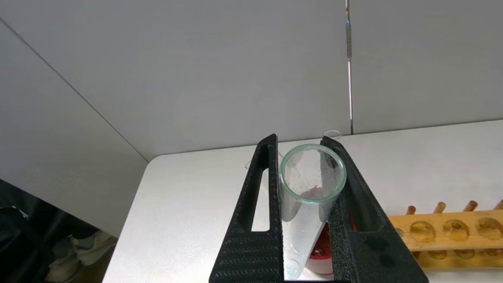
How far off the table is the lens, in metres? 0.376 m
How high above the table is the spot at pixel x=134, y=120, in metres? 0.103 m
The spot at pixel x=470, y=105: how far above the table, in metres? 0.040 m
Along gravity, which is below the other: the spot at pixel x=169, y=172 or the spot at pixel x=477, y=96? the spot at pixel x=169, y=172
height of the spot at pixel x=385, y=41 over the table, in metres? 0.171 m
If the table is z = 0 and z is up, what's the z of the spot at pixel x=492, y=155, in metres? 0.000 m
